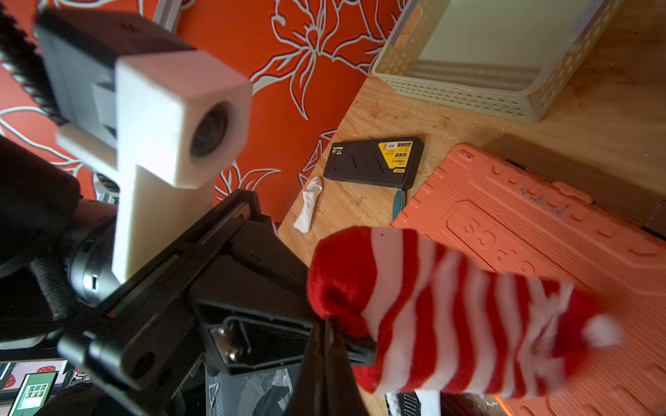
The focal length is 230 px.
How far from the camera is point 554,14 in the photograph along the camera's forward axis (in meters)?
0.326

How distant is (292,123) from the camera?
651 mm

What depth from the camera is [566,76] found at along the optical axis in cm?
28.7

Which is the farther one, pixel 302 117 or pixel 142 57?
pixel 302 117

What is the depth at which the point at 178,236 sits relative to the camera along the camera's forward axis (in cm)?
11.4

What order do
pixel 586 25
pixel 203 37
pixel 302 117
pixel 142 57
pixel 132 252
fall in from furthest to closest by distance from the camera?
1. pixel 302 117
2. pixel 203 37
3. pixel 586 25
4. pixel 132 252
5. pixel 142 57

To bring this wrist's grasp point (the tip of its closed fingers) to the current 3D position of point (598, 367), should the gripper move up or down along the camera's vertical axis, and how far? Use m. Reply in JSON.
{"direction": "down", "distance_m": 0.073}

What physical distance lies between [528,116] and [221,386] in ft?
3.198

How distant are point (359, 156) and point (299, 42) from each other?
30.2 centimetres

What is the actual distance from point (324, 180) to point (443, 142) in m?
0.312

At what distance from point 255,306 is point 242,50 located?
574 mm

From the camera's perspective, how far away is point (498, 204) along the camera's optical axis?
0.269m

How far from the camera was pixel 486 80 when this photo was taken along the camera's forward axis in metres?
0.374

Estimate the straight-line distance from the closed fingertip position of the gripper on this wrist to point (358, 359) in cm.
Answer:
2.1

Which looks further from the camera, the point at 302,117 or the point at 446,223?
the point at 302,117

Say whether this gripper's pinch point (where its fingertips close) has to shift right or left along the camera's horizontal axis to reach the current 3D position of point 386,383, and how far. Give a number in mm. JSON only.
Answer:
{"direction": "right", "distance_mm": 28}

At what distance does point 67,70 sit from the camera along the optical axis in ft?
0.272

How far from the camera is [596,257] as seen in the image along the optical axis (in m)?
0.204

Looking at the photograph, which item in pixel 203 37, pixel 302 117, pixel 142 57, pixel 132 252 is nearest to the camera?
pixel 142 57

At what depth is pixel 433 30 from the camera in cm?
48.2

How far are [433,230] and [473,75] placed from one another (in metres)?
0.267

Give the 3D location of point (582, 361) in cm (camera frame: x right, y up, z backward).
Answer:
(21.2, -12.2, -19.2)

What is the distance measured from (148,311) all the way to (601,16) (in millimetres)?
476

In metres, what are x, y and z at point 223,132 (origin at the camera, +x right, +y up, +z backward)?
(-0.038, 0.024, -0.087)

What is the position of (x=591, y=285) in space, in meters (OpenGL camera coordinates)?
(0.230, -0.067, -0.202)

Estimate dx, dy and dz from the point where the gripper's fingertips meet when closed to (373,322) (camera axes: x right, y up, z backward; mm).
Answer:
(21, 0, -10)

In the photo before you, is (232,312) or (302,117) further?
(302,117)
